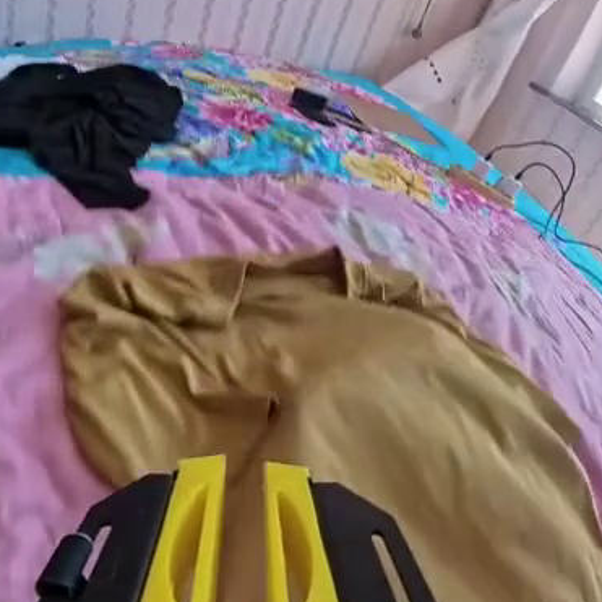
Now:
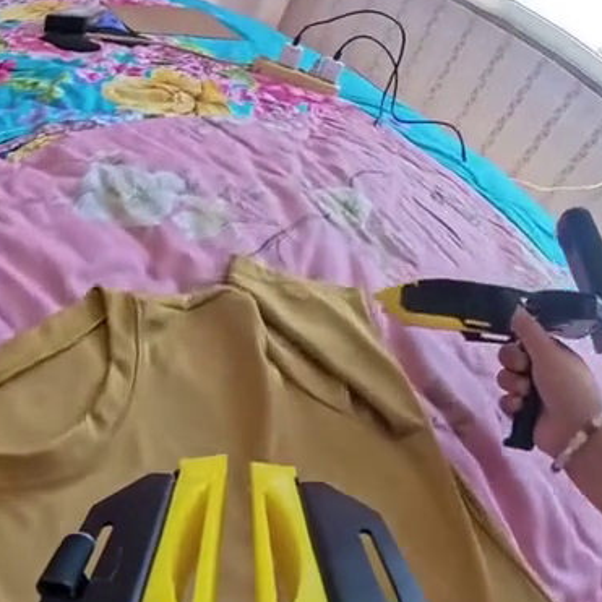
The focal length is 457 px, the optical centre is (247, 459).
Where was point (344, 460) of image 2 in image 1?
[493, 426]
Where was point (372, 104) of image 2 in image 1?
[539, 222]
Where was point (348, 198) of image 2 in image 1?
[514, 282]
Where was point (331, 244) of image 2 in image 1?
[498, 306]
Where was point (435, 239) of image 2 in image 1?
[575, 329]
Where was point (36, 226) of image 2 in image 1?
[307, 228]
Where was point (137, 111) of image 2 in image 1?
[366, 181]
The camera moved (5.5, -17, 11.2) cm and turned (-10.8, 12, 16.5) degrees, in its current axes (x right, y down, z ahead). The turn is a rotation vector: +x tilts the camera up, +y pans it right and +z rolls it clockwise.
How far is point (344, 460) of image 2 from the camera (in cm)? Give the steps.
Same point in image 1: (493, 426)
Lens distortion: too large to triangulate
Estimated depth ≈ 32.8 cm
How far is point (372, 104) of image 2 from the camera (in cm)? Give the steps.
Same point in image 1: (539, 222)
Lens distortion: too large to triangulate
Estimated depth ≈ 74.7 cm
